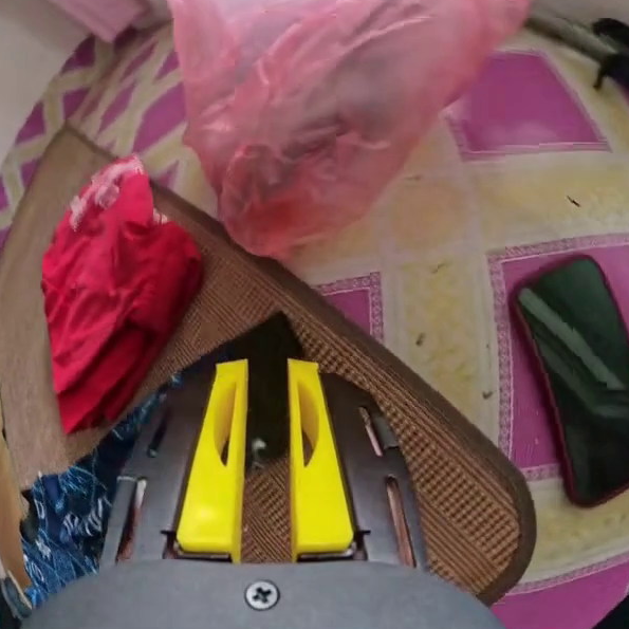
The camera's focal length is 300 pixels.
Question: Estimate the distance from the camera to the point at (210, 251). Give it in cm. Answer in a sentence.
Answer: The point at (210, 251) lies at roughly 37.0 centimeters from the camera.

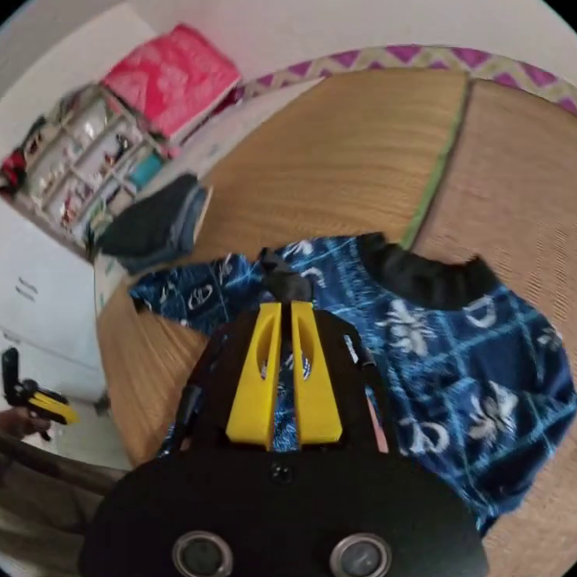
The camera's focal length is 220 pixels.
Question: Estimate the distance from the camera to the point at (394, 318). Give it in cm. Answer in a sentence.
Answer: The point at (394, 318) lies at roughly 32.0 centimeters from the camera.

